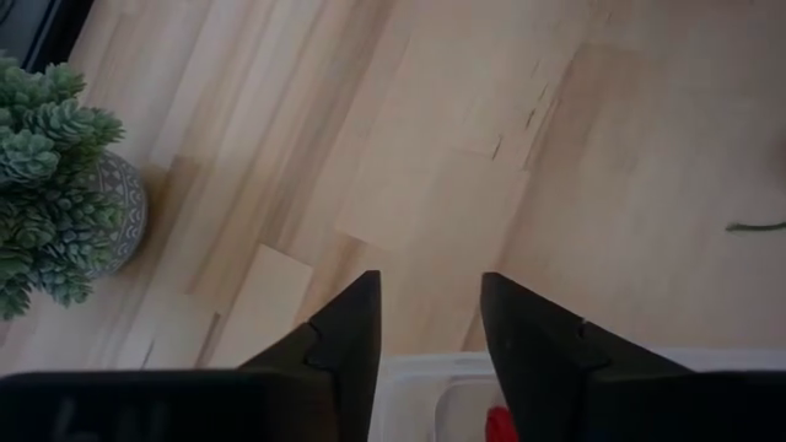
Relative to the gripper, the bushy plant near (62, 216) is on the left.
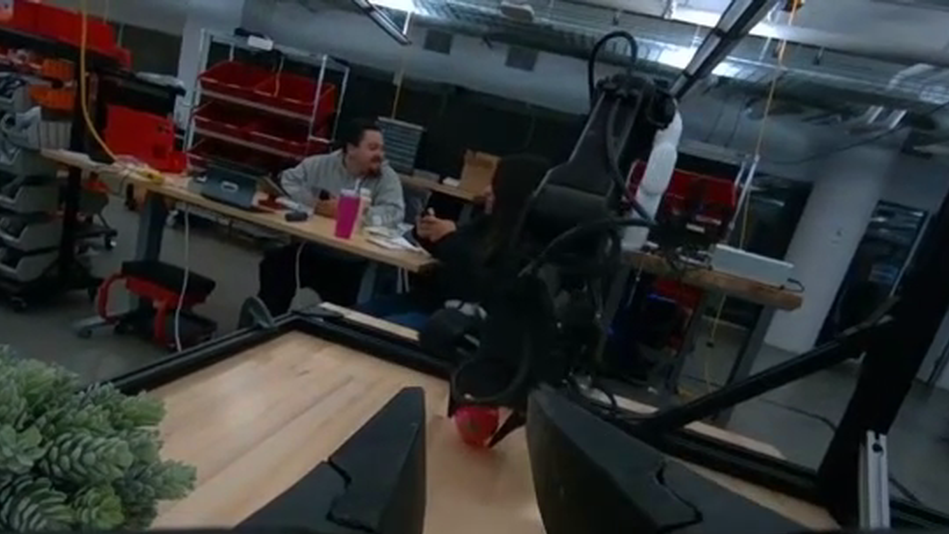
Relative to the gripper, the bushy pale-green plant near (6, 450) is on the left.
